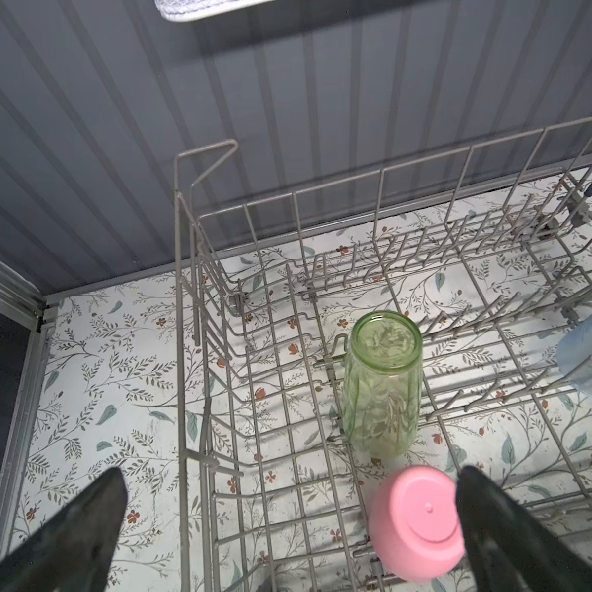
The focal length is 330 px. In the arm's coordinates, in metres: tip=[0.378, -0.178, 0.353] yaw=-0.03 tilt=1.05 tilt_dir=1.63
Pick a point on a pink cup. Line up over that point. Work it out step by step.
Pink cup: pixel (416, 535)
Where the gripper would land: (329, 517)
Error right in the image ≈ 0.066 m
Error up in the image ≈ -0.014 m
Image right, in the arm's axes = (cos(yaw), sin(yaw)) = (cos(-0.03), sin(-0.03)) = (1.000, -0.030)
Image up, in the arm's axes = (-sin(yaw), cos(yaw)) = (0.030, 1.000)
Move = error right × image right + error up × image up = 0.066 × (1.000, -0.030) + (-0.014) × (0.030, 1.000) = (0.066, -0.016) m
Goal = tip + move = (0.378, -0.178) + (0.066, -0.016) = (0.444, -0.194) m
Length of the move = √(0.066² + (-0.016)²) = 0.068 m
Lined up before moving (within 0.02 m)? 0.068 ≥ 0.02, so no
